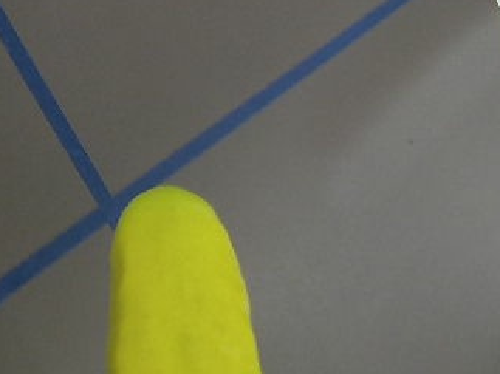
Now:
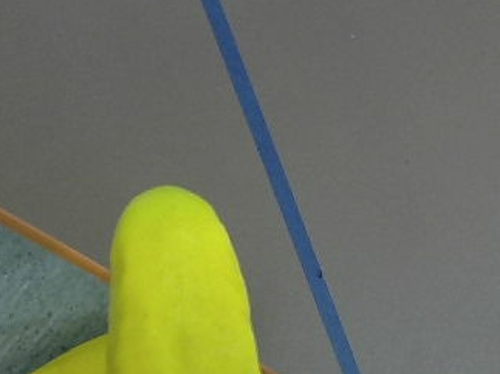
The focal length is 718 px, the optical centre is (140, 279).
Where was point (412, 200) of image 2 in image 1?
out of view
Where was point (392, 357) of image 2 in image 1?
[71, 56]
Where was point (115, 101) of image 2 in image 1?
out of view
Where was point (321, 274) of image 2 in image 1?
out of view
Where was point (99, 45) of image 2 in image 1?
out of view
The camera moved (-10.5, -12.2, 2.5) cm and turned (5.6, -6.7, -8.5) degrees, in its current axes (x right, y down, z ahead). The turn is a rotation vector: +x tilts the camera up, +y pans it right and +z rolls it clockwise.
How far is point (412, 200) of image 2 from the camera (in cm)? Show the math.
In image 1: out of view, so can't triangulate
Depth by eye: about 37.7 cm
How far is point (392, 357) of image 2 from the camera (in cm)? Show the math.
In image 1: (71, 56)
Lens distortion: small
Without the rotation = (71, 56) rotated by (-5.6, 6.7, 8.5) degrees = (183, 130)
Disparity in y = 130 - 357 = -227 px
Pixels from centre = 130 - 279 = -149 px
Depth = (focal length * move down - pixels from centre * move ahead) / disparity = (718 * (-12.2) - (-149) * 2.5) / (-227) = (-8759.6 - (-372.5)) / (-227) = -8387.1 / (-227) = 36.9 cm
